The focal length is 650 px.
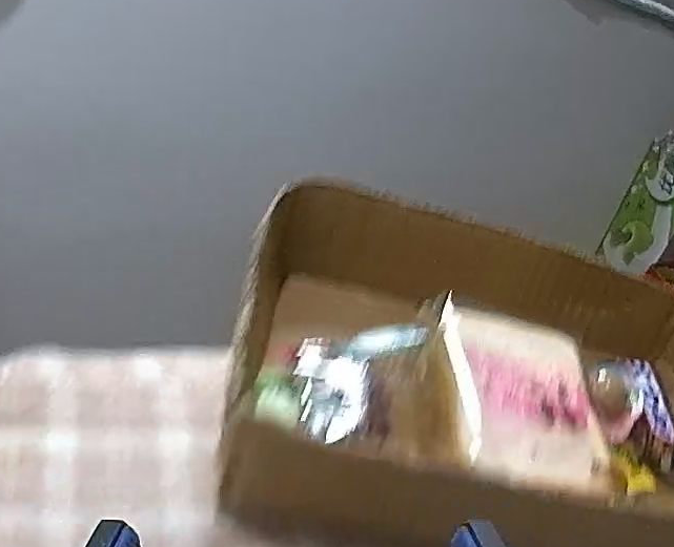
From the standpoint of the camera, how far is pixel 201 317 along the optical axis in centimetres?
82.9

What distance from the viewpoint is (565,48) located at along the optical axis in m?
0.753

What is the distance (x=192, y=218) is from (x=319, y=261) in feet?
1.341

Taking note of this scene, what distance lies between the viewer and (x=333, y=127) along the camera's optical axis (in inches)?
28.49

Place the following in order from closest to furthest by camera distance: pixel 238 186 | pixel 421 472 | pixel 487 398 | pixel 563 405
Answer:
pixel 421 472
pixel 487 398
pixel 563 405
pixel 238 186

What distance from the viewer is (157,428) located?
0.869ft

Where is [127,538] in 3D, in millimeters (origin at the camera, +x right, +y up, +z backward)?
(-37, -47, -105)

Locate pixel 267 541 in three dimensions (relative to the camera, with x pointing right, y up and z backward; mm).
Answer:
(-26, -104, -236)

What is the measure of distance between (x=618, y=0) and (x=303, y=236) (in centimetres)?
63.3

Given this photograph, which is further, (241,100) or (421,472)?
(241,100)

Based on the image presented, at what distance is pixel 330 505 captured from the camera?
0.228 meters

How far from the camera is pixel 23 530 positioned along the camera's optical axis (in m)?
0.208

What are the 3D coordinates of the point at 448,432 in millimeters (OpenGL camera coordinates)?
(47, -65, -262)

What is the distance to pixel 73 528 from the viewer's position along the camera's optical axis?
0.706 ft

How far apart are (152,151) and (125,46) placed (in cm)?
12.4

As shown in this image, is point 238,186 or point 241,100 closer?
point 241,100

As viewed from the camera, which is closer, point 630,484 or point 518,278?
point 630,484

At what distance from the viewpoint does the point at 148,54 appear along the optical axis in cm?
59.8

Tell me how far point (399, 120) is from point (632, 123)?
0.383m

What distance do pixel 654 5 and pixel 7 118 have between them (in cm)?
80.4

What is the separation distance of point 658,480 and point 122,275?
62.4cm

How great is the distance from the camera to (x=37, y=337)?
2.473 feet

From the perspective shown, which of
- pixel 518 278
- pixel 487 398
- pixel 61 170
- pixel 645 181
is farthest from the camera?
pixel 645 181
